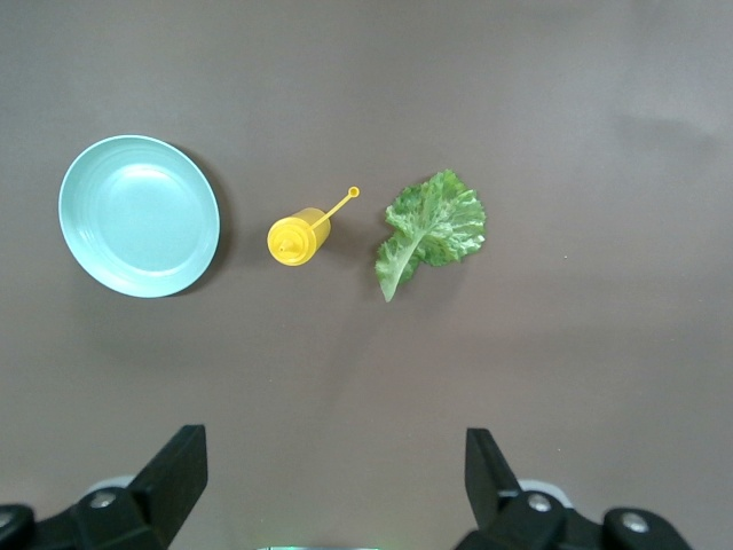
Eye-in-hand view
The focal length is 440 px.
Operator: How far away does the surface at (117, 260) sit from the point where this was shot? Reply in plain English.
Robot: It's about 0.570 meters away.
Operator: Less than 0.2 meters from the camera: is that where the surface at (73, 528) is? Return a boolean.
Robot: true
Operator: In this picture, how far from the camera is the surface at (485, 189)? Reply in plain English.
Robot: The camera is 0.554 meters from the surface at (485, 189).
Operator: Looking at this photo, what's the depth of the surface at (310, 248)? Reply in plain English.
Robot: The depth is 0.429 meters.
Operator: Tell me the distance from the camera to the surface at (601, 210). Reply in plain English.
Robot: 0.558 meters.
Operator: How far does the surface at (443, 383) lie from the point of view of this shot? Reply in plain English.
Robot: 0.612 meters.
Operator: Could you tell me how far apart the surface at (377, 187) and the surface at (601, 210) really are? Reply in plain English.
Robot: ~0.286 meters
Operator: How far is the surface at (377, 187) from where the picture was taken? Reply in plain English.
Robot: 0.555 meters or so.
